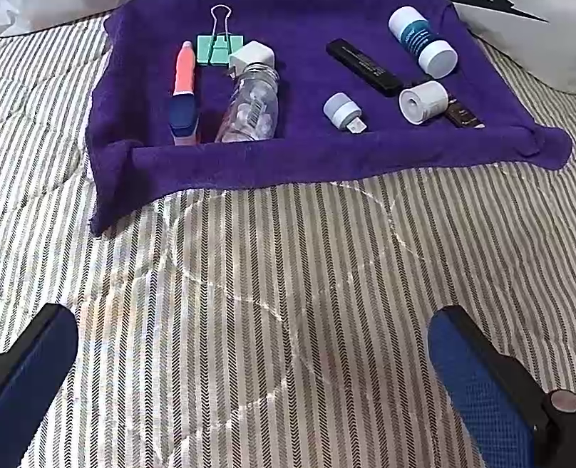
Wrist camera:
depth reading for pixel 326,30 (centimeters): 40.5
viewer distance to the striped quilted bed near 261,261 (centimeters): 28.1
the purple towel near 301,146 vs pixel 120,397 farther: purple towel near 301,146
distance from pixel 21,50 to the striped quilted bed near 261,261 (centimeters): 35.8
